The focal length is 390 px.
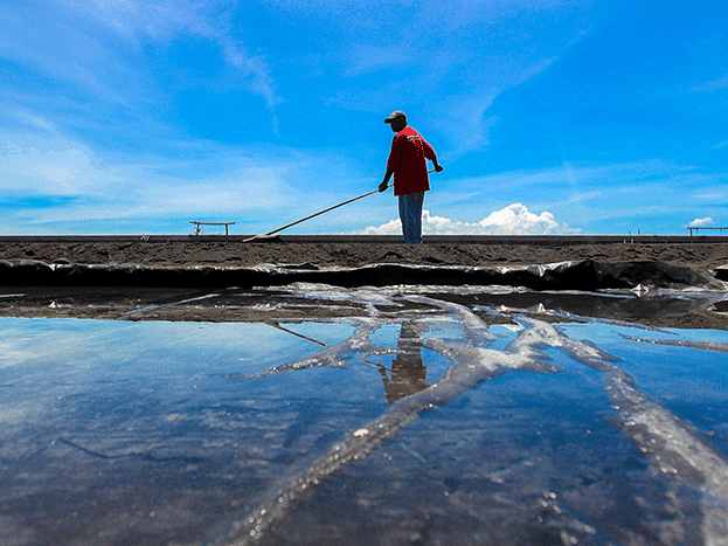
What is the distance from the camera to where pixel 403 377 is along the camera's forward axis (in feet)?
3.78

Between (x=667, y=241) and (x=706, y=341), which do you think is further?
(x=667, y=241)

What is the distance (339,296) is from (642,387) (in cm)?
231

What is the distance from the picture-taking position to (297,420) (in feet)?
2.79

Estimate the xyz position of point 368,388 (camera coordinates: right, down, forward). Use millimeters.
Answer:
(11, 313, 1044)

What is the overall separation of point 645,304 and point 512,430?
2722mm

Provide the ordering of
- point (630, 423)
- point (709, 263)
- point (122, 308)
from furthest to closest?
point (709, 263), point (122, 308), point (630, 423)

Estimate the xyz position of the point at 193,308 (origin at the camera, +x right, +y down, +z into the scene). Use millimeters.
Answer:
(-1156, 238, 2578)

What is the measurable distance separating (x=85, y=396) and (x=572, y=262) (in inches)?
153

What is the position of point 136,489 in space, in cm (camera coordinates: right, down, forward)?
(-37, 35, 62)

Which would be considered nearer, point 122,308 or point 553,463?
point 553,463

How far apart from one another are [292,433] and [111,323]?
1712 mm

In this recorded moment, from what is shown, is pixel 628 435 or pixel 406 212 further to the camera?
pixel 406 212

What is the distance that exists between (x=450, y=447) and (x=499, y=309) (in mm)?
2000

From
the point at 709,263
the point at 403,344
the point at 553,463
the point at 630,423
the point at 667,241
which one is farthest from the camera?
the point at 667,241

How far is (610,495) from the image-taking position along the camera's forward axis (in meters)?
0.62

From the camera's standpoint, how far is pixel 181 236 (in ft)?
22.0

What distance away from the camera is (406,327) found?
192 cm

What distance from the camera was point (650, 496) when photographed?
627 mm

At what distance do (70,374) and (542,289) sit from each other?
12.0ft

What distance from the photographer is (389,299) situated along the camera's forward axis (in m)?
3.01

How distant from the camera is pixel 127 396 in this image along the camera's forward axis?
0.98m

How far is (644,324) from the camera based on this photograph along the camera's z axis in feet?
6.96
